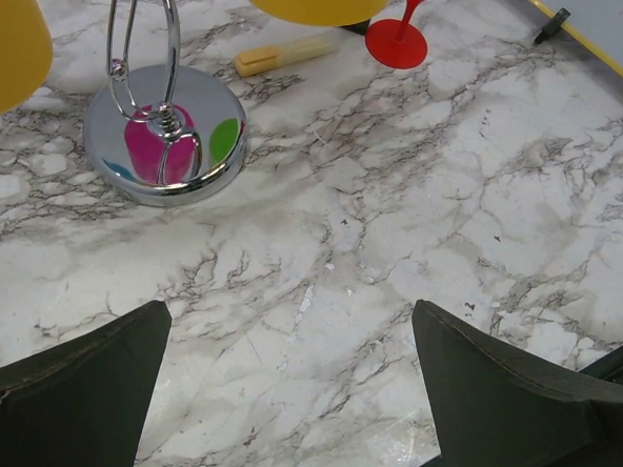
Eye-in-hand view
Along the gripper's pointing direction, would the cream pen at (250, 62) lie beyond a 20 cm advance? True or false?
Answer: true
Looking at the image, does the cream pen sit to the right of the end effector? True or false?
Answer: false
Which way, and how far, should the hand shift sideways to be centered on the marble?
Answer: right by 17.3 cm
